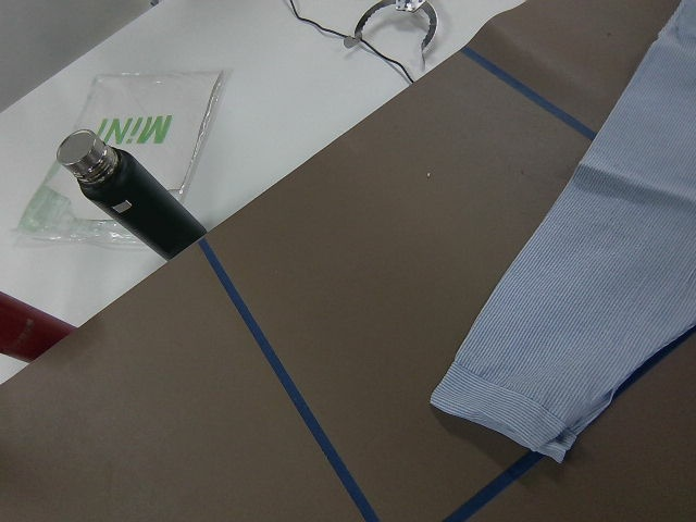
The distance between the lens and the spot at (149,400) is 0.526 m.
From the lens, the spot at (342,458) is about 0.450 m away.
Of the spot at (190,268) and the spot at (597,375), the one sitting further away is the spot at (190,268).
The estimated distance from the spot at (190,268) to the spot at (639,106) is 0.520 m.
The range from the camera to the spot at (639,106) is 0.527 m.
